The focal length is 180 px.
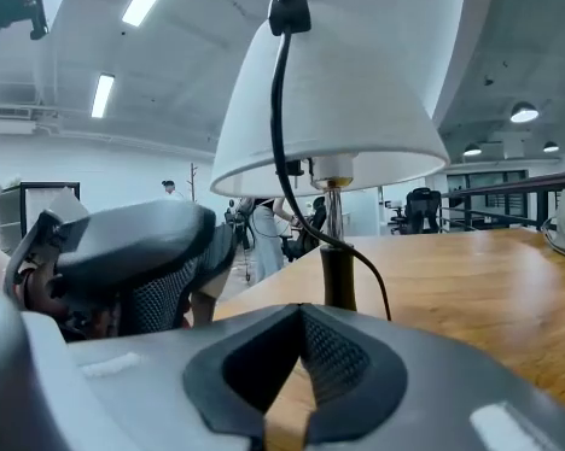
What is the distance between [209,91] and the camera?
3.176 m

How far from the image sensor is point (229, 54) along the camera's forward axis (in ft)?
7.469

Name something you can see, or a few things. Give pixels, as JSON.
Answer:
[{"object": "lamp stem", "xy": [337, 267]}]

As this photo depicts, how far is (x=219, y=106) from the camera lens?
3.822m

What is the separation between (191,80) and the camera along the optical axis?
2.749 metres

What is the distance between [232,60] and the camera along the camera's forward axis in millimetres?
2428

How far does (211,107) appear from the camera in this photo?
151.18 inches

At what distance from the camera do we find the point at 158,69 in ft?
7.400
